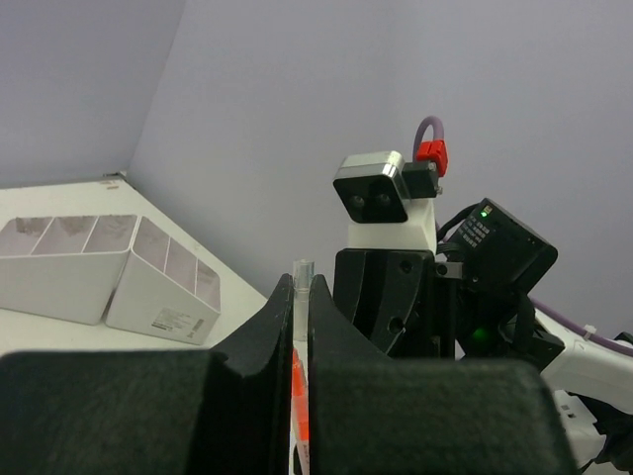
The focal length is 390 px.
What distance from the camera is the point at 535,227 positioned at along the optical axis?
623mm

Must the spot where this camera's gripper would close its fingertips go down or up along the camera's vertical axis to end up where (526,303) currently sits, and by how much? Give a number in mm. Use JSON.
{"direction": "down", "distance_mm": 24}

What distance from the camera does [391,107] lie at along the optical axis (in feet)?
2.194

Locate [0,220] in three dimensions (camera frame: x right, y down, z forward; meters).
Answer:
(-0.486, -0.031, 0.575)

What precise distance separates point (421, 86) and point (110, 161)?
26.83 inches

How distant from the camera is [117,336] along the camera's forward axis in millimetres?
525

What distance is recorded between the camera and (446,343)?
0.227m

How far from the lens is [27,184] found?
71.3cm

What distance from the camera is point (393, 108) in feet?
2.191

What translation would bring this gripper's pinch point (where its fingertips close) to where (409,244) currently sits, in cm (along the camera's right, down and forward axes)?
(6.2, -2.2, 9.0)

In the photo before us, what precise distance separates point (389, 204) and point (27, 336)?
1.570 feet

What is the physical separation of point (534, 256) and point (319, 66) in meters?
0.562

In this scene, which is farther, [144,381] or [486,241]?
[486,241]

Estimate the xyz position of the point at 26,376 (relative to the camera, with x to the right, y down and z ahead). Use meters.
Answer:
(-0.026, 0.012, 0.034)

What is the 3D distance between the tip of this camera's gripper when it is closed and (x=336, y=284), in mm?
89

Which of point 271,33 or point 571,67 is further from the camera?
point 271,33

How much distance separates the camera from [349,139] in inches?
27.77

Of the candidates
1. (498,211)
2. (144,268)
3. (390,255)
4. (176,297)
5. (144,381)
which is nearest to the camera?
(144,381)

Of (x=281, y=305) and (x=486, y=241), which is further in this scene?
(x=486, y=241)

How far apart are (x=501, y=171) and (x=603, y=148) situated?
142mm

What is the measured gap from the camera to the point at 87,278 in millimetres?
476

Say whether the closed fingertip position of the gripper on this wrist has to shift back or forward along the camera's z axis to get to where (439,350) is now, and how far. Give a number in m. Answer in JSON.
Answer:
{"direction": "forward", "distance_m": 0.073}

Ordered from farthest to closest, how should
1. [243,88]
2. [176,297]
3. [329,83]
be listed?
[243,88] > [329,83] > [176,297]

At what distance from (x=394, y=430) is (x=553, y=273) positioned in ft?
2.279

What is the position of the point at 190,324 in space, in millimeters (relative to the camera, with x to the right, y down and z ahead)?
(-192, 121, 557)

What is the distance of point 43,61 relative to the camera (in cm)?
61.5

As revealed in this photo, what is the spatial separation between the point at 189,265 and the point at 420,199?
0.432 m
